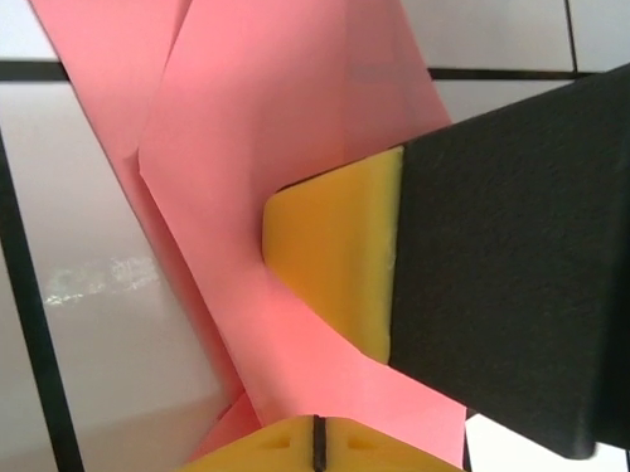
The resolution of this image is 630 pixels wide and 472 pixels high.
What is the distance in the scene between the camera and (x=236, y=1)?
0.362 feet

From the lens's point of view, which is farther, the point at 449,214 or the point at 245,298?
the point at 245,298

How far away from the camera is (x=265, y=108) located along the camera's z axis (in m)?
0.113

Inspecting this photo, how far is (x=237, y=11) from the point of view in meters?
0.110

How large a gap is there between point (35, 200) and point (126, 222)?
0.015 metres

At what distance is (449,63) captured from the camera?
0.152 meters

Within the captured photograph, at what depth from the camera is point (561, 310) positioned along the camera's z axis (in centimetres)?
7.0

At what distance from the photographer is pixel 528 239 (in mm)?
70

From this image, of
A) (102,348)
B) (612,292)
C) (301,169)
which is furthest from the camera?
(301,169)

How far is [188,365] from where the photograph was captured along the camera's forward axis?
0.098m

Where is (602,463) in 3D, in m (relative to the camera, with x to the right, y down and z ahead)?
(0.114, 0.090, 0.192)

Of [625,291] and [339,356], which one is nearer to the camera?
[625,291]

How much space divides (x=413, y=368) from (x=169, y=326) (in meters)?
0.048

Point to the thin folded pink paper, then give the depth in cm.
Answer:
[277,95], 11.5 cm

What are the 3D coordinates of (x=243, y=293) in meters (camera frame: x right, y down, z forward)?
(-0.015, 0.012, 0.106)

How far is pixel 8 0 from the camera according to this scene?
3.34 inches

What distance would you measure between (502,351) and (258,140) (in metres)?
0.067

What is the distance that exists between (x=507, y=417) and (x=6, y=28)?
4.06 inches
